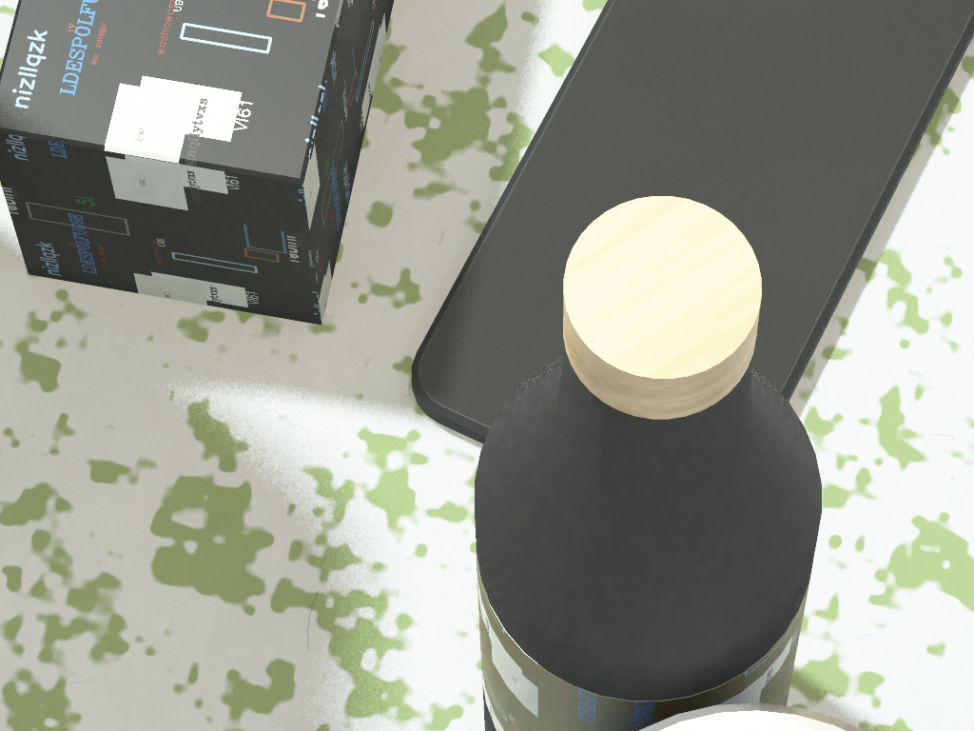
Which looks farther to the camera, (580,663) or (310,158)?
(310,158)

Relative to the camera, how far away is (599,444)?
2.121ft

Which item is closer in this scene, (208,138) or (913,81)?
(208,138)

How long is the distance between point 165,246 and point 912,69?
16.6cm

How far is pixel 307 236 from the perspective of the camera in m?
0.821

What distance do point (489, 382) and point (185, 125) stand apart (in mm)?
93

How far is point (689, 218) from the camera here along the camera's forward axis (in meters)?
0.622

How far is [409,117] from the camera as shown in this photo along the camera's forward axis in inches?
34.78

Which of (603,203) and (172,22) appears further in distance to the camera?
(603,203)

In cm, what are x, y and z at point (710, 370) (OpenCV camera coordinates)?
(3.3, 0.1, 61.4)

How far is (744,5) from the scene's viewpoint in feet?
2.897

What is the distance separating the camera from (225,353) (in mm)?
864

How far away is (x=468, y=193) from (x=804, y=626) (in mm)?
120

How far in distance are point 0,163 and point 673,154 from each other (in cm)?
14.7

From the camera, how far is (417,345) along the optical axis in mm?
864

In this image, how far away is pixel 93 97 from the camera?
2.638ft

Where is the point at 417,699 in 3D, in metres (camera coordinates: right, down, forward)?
(-0.014, 0.068, 0.835)

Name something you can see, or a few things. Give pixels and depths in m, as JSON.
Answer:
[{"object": "bottle", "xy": [645, 492], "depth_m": 0.657}]
